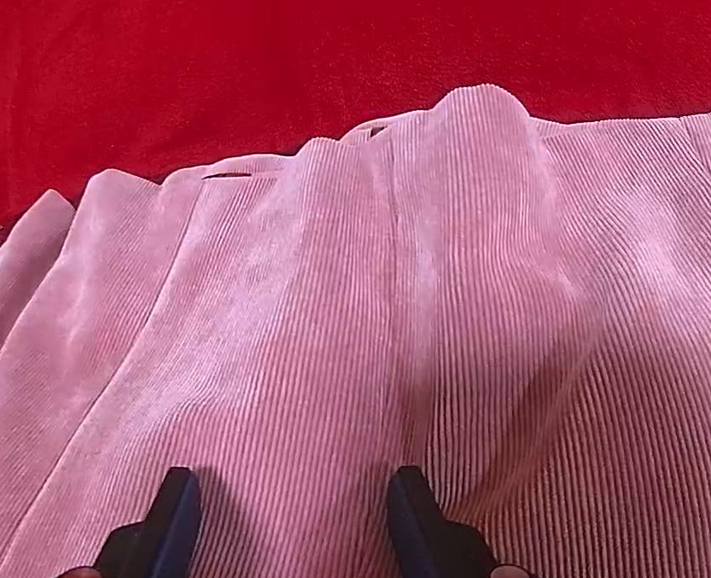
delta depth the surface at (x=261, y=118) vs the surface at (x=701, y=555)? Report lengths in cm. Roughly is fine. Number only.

30

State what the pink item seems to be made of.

It seems to be made of ribbed fabric that looks like corduroy.

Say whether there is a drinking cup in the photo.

No, there isn't.

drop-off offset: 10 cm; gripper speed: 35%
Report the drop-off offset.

10 cm

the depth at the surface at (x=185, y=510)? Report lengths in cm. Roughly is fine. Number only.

9

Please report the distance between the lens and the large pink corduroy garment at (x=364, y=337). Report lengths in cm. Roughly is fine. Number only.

14

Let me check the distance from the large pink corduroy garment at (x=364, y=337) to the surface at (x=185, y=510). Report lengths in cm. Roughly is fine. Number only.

6

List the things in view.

A ribbed pink cloth item lies on a red fabric surface, with two dark gripper fingers at the bottom edge.

